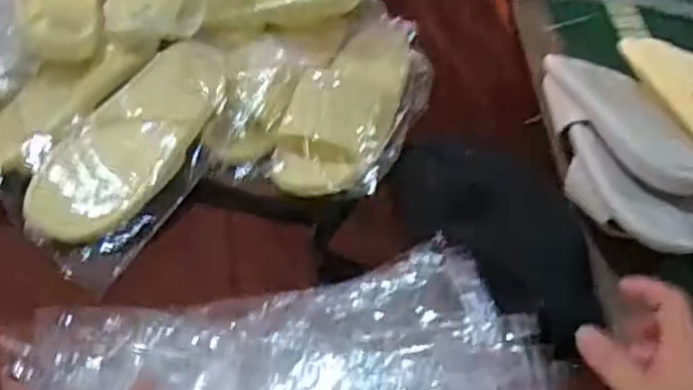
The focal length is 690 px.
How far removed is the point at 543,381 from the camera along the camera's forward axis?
0.56 meters

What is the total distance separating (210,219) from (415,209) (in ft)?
0.68

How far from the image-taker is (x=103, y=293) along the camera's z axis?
647mm

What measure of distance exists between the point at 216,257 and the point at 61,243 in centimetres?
14.5

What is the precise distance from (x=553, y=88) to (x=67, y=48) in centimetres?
52.5

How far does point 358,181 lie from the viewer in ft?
2.20

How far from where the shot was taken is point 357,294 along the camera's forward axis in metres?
0.62

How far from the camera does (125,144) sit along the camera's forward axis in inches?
27.57

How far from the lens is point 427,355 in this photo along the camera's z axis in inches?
23.13

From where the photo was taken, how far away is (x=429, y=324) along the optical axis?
59.7cm

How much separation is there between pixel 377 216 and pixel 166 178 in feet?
0.72

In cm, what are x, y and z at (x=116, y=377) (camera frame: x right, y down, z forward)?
(-17.9, 14.2, 53.8)

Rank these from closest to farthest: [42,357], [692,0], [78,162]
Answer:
[42,357], [78,162], [692,0]

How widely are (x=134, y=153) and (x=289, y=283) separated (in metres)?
0.20

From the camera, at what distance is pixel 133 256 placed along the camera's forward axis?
66.8 cm

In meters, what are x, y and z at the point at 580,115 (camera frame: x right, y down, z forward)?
(0.241, -0.082, 0.714)

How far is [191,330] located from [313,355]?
0.351ft

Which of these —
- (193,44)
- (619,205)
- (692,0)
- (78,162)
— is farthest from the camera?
(692,0)

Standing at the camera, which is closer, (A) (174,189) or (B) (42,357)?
(B) (42,357)

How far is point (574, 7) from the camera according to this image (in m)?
0.98

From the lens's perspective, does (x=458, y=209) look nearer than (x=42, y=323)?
No

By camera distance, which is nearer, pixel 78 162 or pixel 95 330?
pixel 95 330

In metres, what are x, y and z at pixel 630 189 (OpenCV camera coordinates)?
(0.256, -0.005, 0.623)
